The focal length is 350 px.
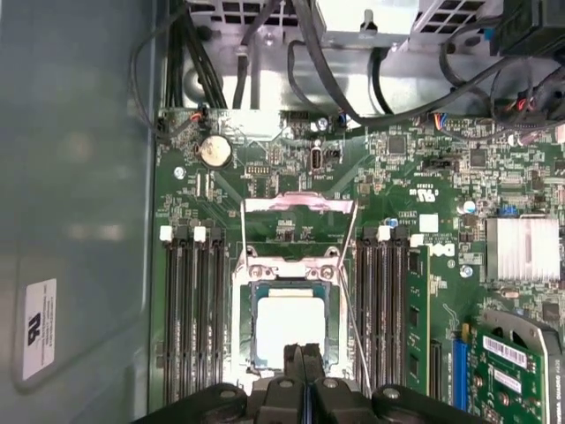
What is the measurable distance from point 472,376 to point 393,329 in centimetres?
5.5

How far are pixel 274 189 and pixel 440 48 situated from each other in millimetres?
166

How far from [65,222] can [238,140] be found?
128mm

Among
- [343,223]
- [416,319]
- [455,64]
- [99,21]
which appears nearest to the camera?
[99,21]

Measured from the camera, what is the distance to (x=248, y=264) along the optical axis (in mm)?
228

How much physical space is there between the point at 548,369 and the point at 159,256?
22.2 centimetres

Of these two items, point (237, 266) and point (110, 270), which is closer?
point (110, 270)

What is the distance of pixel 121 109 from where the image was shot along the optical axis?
0.18 m

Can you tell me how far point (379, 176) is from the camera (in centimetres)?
23.9

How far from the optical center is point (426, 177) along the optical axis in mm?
240

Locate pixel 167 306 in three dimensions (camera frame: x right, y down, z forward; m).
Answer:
(-0.072, 0.058, 0.223)

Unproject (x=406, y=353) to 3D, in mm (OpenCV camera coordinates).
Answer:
(82, 90, 227)

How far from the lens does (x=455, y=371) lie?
0.23 m

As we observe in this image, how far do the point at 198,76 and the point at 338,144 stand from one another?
0.360ft

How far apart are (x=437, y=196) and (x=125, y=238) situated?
0.657ft

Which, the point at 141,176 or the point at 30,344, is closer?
the point at 30,344

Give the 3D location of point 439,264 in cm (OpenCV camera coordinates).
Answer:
(10.8, 3.3, 23.8)

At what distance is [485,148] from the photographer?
24.3 centimetres

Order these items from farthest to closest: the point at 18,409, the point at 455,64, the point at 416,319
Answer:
the point at 455,64 → the point at 416,319 → the point at 18,409

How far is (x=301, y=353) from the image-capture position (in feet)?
0.47

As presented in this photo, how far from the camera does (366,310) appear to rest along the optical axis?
23.1 cm

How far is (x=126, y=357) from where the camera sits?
195 millimetres
